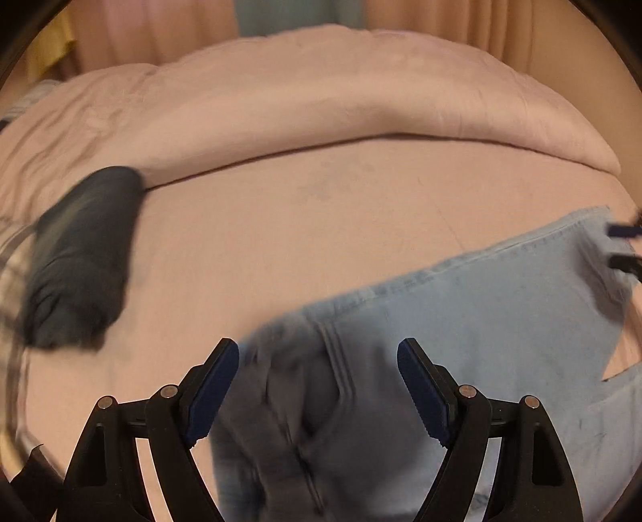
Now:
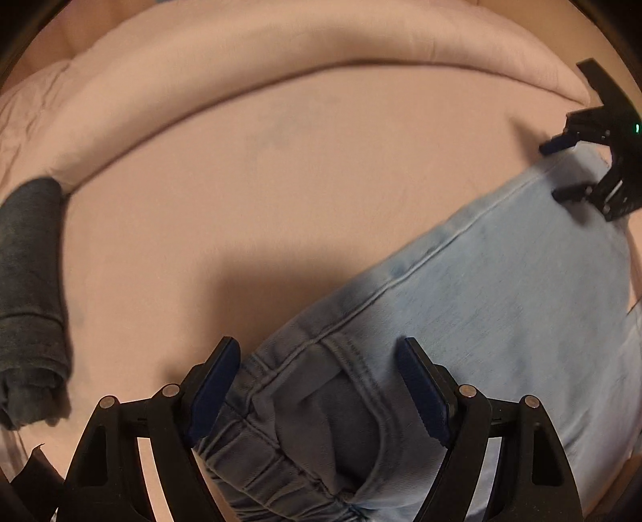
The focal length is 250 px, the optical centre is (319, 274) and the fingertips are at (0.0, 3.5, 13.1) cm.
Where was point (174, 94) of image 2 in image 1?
[250, 138]
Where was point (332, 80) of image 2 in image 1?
[373, 148]
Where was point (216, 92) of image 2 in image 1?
[282, 144]
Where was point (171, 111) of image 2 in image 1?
[245, 152]
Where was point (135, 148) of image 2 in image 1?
[210, 172]
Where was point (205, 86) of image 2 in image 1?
[274, 139]
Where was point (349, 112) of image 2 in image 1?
[380, 177]
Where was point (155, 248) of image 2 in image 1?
[216, 246]
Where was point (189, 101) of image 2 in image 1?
[260, 147]
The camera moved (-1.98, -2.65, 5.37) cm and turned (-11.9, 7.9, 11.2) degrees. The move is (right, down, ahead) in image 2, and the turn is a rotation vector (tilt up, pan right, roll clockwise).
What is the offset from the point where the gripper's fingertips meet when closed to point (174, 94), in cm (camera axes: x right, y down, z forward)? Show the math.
Same point in image 1: (250, 138)
Lens distortion: too large to triangulate
Depth by eye ~ 14.4 cm
Right of the camera ~ -12.5 cm
Down from the camera ~ -15.4 cm
Offset = (right, down, depth) - fingertips = (-12.5, -15.4, 14.4) - (0.0, 3.5, 13.1) = (-12.5, -18.9, 1.3) cm
Between the fingers? no
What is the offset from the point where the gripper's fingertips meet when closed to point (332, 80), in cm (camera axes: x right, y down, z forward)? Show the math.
Same point in image 1: (373, 148)
Lens distortion: large, but it mostly cancels out here
With the camera's turn undone = (373, 148) rotated by (11.9, -7.9, -11.2) degrees = (309, 71)
Disparity in x = 309 - 332 = -23 px
Pixels from centre = 309 - 319 = -10 px
Depth = (focal length * move right - pixels from centre * move ahead) / disparity = (250 * (-1.98) - (-10) * 5.37) / (-23) = (-495 - (-53.7)) / (-23) = -441.3 / (-23) = 19.2 cm
Right of the camera ~ 1.2 cm
Down from the camera ~ -19.2 cm
Offset = (right, down, depth) - fingertips = (1.2, -19.2, 19.2) - (0.0, 3.5, 13.1) = (1.2, -22.7, 6.1) cm
Between the fingers? no
